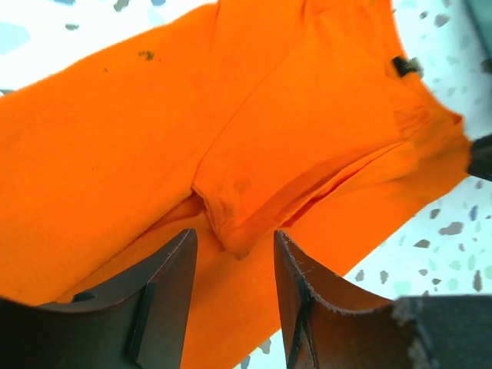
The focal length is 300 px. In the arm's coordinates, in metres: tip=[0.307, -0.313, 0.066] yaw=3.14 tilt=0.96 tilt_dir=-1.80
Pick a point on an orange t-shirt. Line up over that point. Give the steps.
Orange t-shirt: at (248, 118)
Spot straight below the gripper: (216, 231)
Gap right in the image ≈ 0.021 m
Gap up in the image ≈ 0.074 m
Image right, in the arm's axes = (cos(yaw), sin(yaw)) = (cos(3.14), sin(3.14)) = (-1.000, 0.002)
Image up, in the arm's axes = (-sin(yaw), cos(yaw)) = (-0.002, -1.000)
Move = gap right × image right + gap up × image up = 0.021 × (-1.000, 0.002) + 0.074 × (-0.002, -1.000) = (-0.021, -0.074) m
Goal = tip + move = (0.307, -0.313) + (-0.021, -0.074) = (0.286, -0.387) m
Length of the move = √((-0.021)² + (-0.074)²) = 0.077 m
Lined up to begin with (within 0.02 m)? 0.077 ≥ 0.02, so no
